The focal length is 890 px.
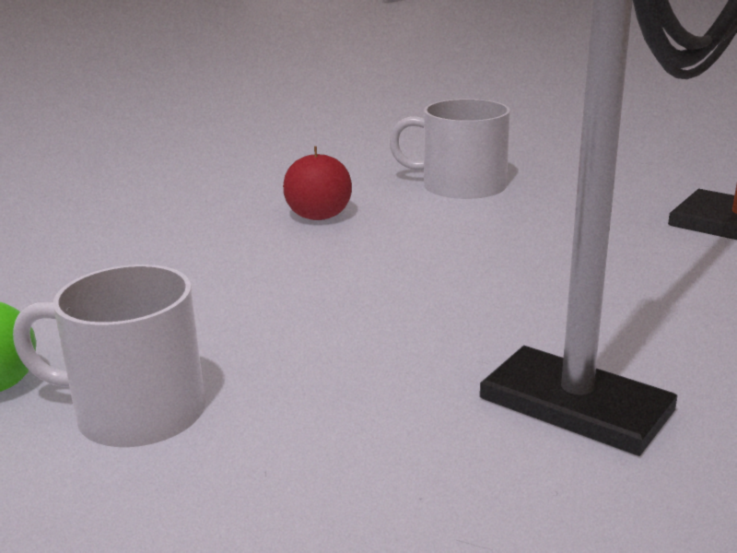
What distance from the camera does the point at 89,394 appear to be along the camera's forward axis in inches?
20.43

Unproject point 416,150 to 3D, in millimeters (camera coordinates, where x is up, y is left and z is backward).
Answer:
(148, -57, -1042)

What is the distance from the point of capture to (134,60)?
1.551 meters

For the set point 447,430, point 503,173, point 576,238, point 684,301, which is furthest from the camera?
point 503,173

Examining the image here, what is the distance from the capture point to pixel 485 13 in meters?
1.903

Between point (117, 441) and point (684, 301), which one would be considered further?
point (684, 301)

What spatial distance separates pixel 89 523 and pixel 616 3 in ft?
1.255

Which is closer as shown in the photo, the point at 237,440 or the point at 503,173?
the point at 237,440

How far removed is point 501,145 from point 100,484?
53.9cm

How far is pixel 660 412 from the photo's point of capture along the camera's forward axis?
0.525 m

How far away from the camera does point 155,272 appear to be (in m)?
0.564

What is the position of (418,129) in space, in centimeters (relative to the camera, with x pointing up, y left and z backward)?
(18.6, -6.4, -112.1)

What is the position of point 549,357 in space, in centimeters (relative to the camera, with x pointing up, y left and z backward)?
(-5.3, -11.9, -58.3)

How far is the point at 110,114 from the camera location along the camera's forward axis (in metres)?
1.224

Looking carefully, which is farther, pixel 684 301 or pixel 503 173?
pixel 503 173

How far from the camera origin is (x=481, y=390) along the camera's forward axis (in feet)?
1.846

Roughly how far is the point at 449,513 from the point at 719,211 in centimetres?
47.3

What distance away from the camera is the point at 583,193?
19.28 inches

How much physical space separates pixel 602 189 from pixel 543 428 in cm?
15.1

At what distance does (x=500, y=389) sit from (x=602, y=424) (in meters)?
0.067

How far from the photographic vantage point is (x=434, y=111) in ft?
3.035

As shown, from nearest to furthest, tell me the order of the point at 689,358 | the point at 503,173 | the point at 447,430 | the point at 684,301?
the point at 447,430 → the point at 689,358 → the point at 684,301 → the point at 503,173

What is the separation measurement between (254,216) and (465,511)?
0.464 metres
